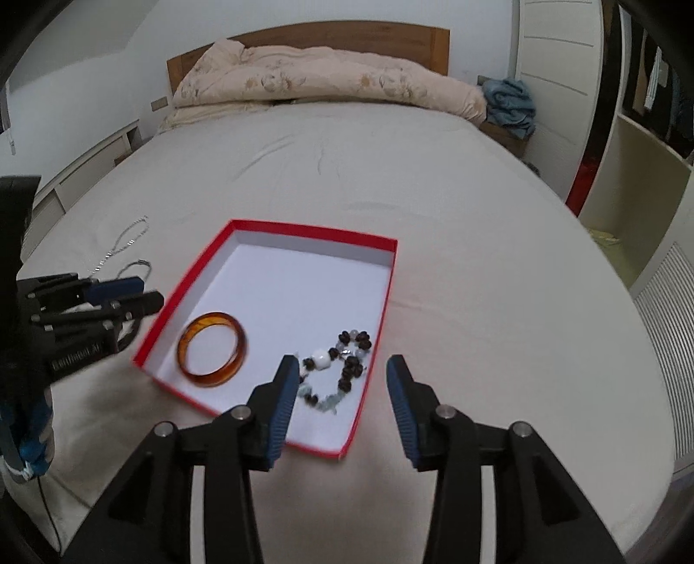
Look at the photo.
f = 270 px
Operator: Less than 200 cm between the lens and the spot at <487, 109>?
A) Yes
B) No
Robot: A)
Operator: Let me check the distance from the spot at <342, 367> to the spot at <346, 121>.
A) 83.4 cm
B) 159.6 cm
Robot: A)
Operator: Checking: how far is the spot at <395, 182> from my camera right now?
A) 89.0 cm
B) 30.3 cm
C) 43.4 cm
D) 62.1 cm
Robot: C)
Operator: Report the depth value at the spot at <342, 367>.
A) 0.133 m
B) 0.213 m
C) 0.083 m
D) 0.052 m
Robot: B)
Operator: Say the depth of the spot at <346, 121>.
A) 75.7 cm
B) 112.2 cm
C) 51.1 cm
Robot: A)
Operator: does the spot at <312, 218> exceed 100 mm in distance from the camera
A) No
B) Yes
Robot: B)
